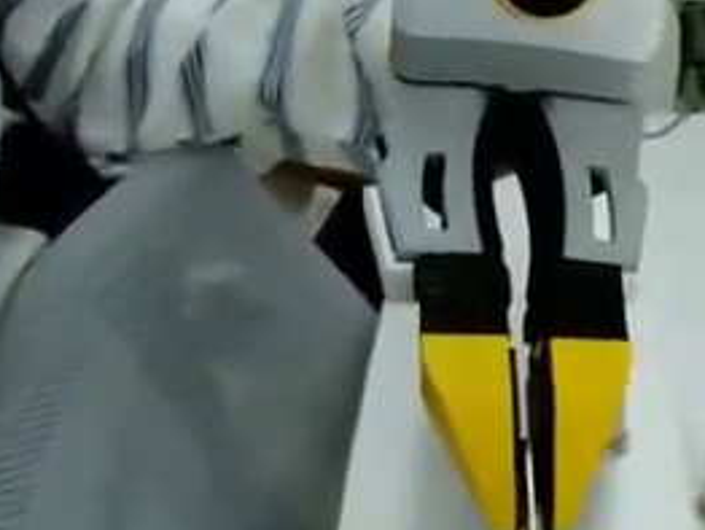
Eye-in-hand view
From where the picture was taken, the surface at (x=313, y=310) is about 324 millimetres away.
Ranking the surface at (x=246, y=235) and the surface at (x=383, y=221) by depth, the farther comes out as the surface at (x=246, y=235).
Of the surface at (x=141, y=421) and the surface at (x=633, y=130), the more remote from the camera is the surface at (x=141, y=421).
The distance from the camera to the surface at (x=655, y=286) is 304 millimetres.
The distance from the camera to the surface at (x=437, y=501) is 237 millimetres.
